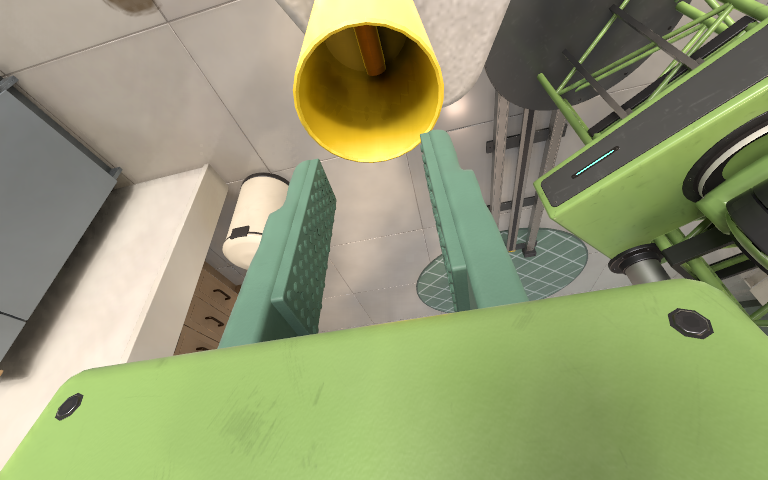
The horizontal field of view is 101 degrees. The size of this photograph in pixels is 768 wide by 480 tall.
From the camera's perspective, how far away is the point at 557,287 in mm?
2478

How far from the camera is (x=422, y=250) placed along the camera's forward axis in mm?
1975

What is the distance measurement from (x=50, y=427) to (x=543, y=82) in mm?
1038

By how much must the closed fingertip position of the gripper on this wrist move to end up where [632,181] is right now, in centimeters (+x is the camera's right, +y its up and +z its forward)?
(33.2, 4.0, 28.0)

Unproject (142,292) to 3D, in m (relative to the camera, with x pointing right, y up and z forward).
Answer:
(-0.768, -0.167, 1.015)

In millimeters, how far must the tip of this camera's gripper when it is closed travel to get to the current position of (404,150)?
41

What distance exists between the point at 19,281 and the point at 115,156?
59.1 cm

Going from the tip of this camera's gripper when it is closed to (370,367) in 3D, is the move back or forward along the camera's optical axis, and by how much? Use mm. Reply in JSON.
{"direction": "back", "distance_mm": 95}

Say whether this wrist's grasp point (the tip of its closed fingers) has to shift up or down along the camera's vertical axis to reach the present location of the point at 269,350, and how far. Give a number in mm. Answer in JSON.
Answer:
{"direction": "down", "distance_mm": 55}

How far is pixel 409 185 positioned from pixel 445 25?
1322 millimetres

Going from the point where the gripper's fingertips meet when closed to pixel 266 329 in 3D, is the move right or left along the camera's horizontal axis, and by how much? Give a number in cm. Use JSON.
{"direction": "left", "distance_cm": 2.3}

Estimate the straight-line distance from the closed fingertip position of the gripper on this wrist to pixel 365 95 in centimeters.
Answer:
10.1

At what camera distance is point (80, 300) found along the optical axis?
3.478ft

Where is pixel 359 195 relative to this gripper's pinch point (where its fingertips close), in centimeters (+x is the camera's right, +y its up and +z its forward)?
(-11.6, 18.1, 142.4)

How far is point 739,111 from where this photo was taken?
0.34m

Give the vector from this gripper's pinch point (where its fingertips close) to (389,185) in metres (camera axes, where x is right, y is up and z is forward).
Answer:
(0.030, 0.223, 1.384)

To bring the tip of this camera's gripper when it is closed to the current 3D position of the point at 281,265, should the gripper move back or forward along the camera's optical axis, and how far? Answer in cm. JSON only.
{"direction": "back", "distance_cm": 5.5}

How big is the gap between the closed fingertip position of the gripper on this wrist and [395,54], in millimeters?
129

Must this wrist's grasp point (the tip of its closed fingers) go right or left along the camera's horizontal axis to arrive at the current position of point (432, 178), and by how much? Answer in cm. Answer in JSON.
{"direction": "right", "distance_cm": 1.9}

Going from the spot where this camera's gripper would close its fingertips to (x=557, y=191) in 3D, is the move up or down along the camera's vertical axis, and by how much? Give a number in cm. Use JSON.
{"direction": "up", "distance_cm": 3.5}
